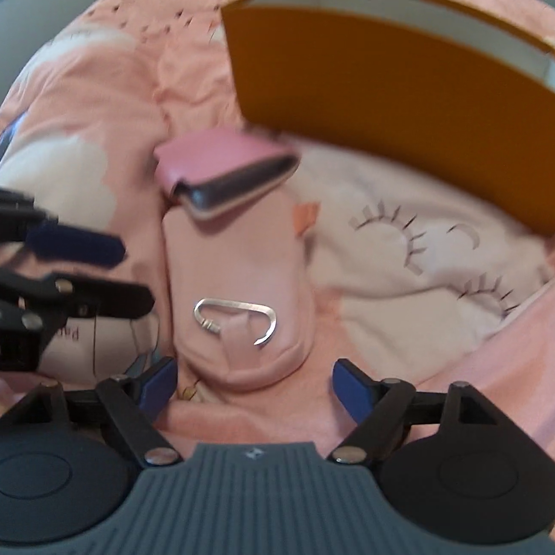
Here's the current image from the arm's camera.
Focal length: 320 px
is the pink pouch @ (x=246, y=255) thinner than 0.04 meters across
No
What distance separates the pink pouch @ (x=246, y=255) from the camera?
About 186 millimeters
